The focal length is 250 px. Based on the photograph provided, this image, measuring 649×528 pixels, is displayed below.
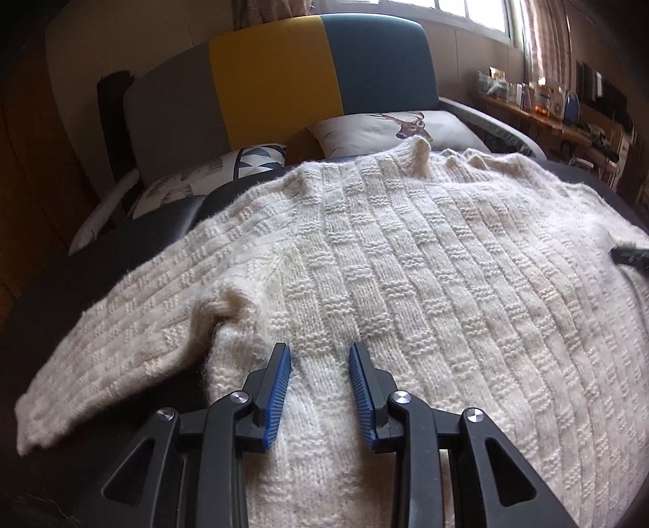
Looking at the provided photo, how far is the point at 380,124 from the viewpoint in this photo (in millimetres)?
568

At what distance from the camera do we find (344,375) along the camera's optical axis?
4.42 inches

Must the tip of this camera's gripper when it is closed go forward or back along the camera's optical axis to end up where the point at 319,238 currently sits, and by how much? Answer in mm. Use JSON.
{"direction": "forward", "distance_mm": 40}

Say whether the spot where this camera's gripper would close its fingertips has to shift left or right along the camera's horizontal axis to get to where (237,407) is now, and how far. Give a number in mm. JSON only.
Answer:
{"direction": "left", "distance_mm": 27}

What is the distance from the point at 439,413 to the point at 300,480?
0.062 m

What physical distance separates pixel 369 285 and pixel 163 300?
0.149 m

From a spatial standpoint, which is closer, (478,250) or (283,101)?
(478,250)

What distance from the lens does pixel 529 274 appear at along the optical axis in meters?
0.131

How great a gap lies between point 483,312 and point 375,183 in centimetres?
14.0

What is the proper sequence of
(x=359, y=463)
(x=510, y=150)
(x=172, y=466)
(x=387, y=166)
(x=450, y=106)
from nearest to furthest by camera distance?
(x=172, y=466) → (x=359, y=463) → (x=387, y=166) → (x=510, y=150) → (x=450, y=106)

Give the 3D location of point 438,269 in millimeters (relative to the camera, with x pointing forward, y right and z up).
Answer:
(144, 74, 10)

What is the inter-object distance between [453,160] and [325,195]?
0.159 m

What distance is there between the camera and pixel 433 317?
126mm

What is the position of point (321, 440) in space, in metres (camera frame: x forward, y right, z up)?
(0.093, 0.001, -0.067)

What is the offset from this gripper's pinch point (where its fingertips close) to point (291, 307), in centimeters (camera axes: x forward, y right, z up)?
(0.5, -1.5, 2.2)

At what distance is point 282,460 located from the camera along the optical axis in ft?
0.279

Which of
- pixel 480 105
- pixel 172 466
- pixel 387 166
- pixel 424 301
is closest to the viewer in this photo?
pixel 172 466

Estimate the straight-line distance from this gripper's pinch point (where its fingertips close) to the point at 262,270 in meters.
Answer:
0.058

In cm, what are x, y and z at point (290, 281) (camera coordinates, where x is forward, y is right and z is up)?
(14.7, -1.8, 0.2)

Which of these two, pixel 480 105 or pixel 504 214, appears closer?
pixel 504 214

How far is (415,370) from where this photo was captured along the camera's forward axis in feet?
0.365

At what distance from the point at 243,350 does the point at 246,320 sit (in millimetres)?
15

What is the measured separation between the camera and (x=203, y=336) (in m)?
0.127

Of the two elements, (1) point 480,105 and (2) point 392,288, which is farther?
(1) point 480,105

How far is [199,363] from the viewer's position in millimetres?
137

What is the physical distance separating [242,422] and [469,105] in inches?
57.21

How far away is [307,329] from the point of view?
0.128m
